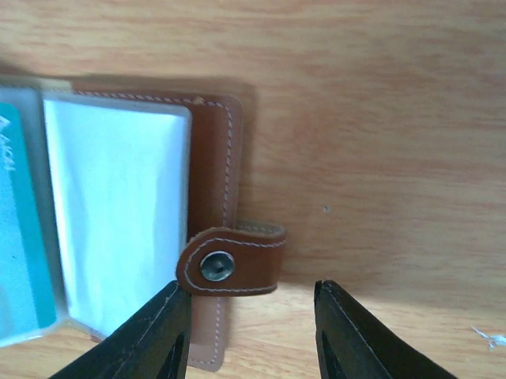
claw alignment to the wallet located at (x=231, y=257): Left: 0.006 metres / up: 0.014 metres.
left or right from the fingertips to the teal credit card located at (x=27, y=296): Left.
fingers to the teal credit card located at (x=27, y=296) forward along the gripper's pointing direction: 0.012 metres.
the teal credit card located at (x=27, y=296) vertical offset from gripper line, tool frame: Down: 0.013 metres.
